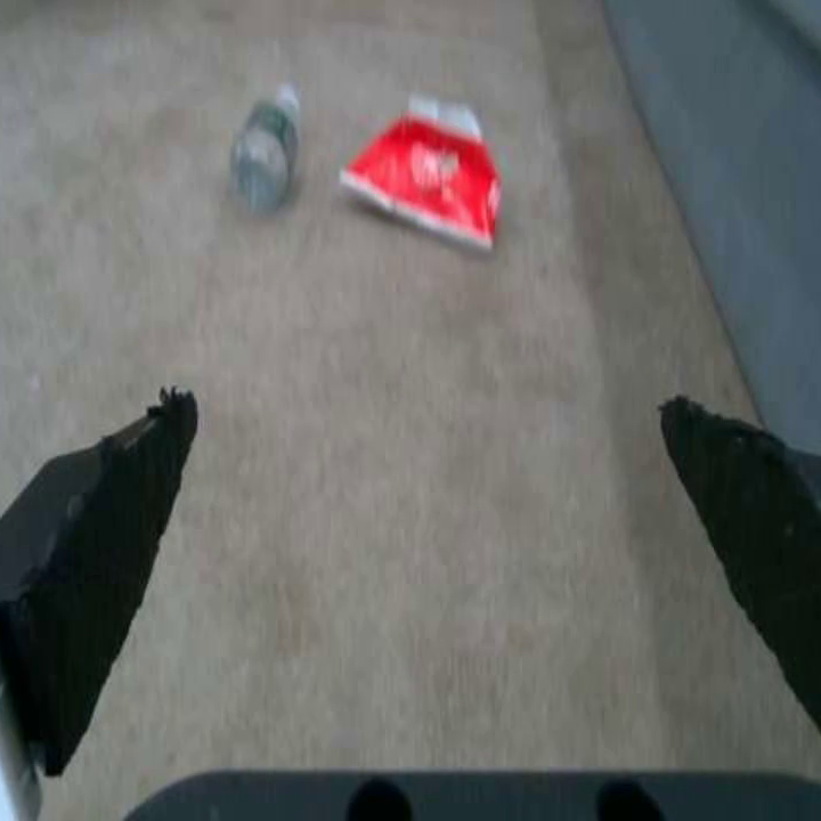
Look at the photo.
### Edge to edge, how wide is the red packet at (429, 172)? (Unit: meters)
About 0.136 m across.

